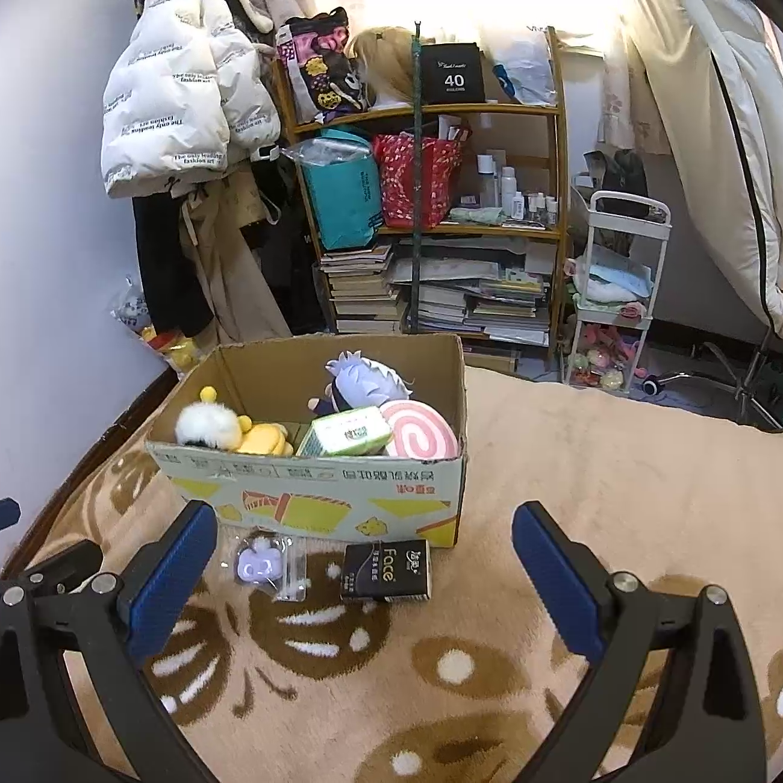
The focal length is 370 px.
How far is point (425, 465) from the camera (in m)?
0.212
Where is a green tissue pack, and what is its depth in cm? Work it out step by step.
Location: (346, 437)
Opposite edges: (303, 438), (391, 428)
Apparent span = sqrt((391 - 303)^2 + (438 - 428)^2) = 89 px
Actual span: about 5.8 cm
Distance from the camera = focal length * actual span / apparent span = 370 * 5.8 / 89 = 24.1 cm
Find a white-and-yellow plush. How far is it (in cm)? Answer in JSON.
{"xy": [235, 431], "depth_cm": 31.1}
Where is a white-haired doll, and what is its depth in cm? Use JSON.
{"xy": [361, 383], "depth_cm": 30.9}
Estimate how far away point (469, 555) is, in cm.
27.3
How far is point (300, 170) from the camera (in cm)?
83.3
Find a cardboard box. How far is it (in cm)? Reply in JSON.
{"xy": [319, 488], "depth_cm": 24.4}
